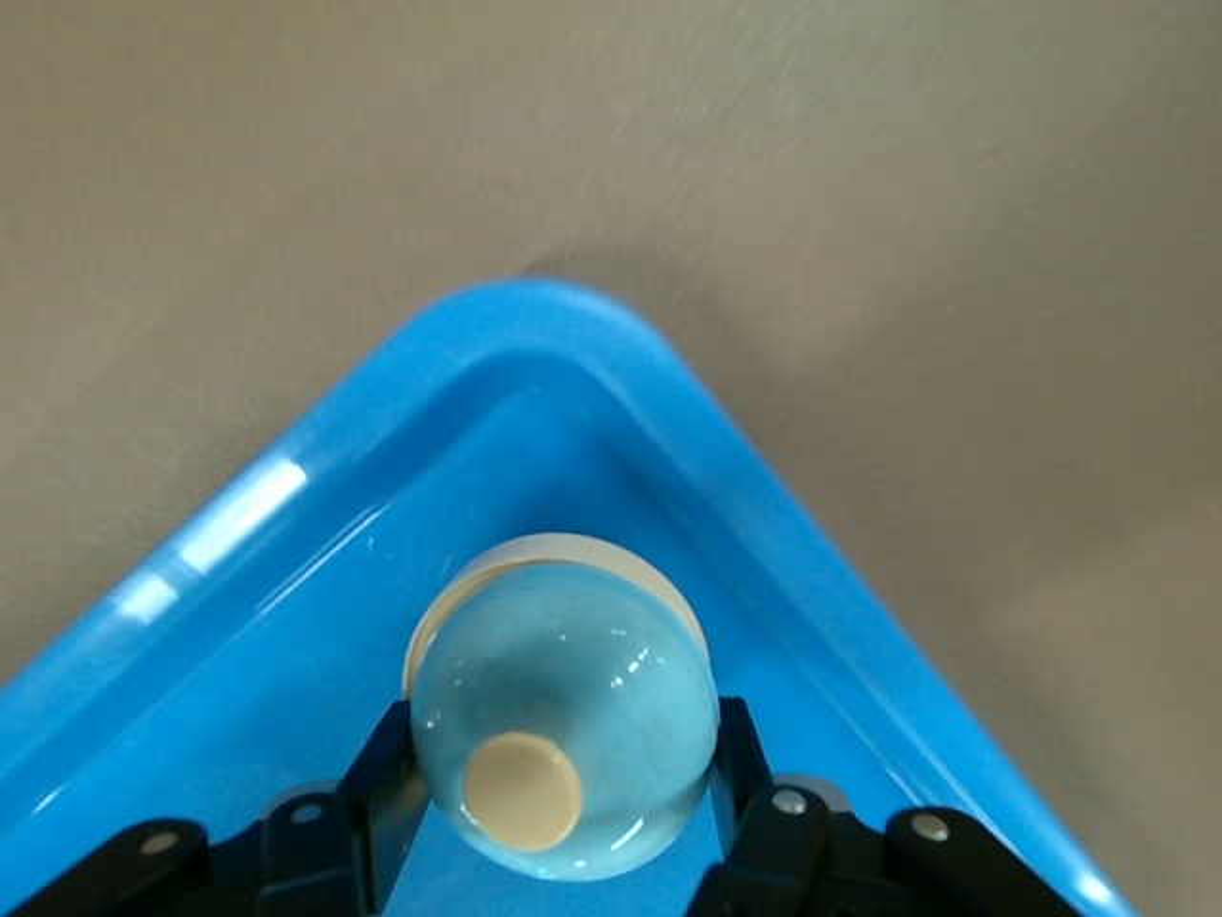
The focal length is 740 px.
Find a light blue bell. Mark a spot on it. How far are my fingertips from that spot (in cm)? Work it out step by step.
Where the fingertips would meet: at (566, 730), depth ≈ 16.4 cm
Light blue bell: at (566, 707), depth ≈ 12.2 cm
Ahead = object depth - fingertip depth = 12.2 - 16.4 = -4.2 cm
Right of the fingertips ≈ 0.3 cm
Down from the fingertips ≈ -1.9 cm
Straight-line distance = √(ahead² + right² + down²) = √((-4.2)² + 0.3² + (-1.9)²) = 4.6 cm
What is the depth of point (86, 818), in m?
0.19
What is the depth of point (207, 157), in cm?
16.2
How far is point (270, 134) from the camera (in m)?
0.16
